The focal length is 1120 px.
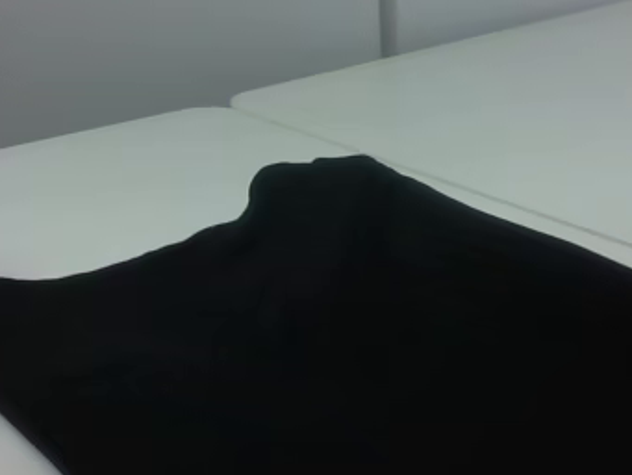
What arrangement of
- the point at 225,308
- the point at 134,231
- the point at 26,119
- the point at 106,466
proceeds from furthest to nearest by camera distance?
1. the point at 26,119
2. the point at 134,231
3. the point at 225,308
4. the point at 106,466

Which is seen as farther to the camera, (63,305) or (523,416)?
(63,305)

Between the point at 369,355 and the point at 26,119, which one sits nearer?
the point at 369,355

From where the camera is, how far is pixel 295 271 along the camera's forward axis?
1.725 feet

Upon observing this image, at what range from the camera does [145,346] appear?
18.30 inches

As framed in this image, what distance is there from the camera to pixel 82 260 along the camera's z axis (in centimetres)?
56.3

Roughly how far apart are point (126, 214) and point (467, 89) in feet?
1.021

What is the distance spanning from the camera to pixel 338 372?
43.9 centimetres

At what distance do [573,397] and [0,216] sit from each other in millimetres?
359

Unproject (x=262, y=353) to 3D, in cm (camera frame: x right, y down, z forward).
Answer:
(-2.2, 4.7, 45.6)

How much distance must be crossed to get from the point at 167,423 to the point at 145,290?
0.112m

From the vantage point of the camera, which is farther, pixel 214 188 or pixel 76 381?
pixel 214 188

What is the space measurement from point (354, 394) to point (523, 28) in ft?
2.137

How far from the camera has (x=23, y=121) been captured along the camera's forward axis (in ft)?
2.773

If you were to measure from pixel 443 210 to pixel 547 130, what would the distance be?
0.524 ft

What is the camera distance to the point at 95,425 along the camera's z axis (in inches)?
16.21

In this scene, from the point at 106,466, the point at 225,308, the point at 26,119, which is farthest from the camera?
the point at 26,119

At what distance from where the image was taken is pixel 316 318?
1.580 ft

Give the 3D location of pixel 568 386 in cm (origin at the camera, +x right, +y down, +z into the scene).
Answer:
(9.3, 5.5, 42.0)

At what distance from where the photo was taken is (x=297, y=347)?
1.502 feet

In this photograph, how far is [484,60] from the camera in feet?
2.985

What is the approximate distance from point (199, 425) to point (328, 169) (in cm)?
25.8

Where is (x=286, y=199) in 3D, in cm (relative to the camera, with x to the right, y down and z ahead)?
(-1.6, -2.0, 60.2)
